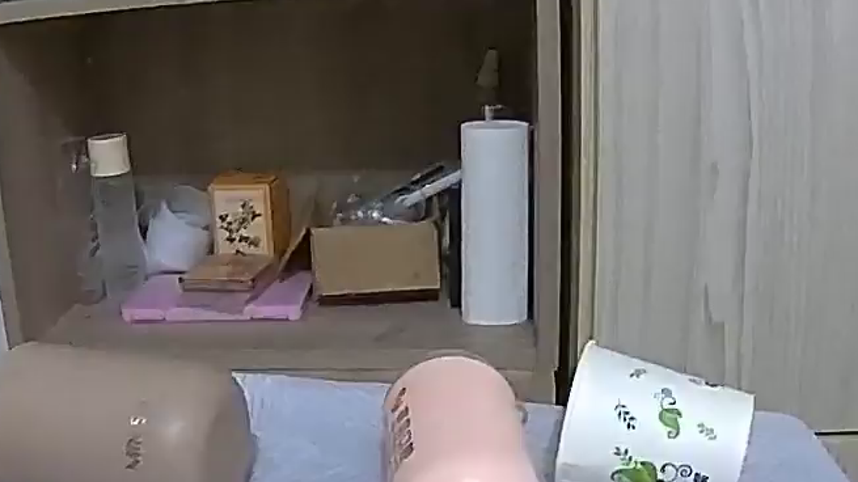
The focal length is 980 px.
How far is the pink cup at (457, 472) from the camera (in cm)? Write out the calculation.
Actual span ≈ 6.0 cm
Opposite edges: (382, 474), (539, 471)
Apparent span = √((539 - 382)² + (474 - 471)²) = 157 px
Depth = focal length · actual span / apparent span = 980 · 6.0 / 157 = 37.5 cm
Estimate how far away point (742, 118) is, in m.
0.656
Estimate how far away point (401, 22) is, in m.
0.978
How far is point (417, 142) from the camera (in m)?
1.020
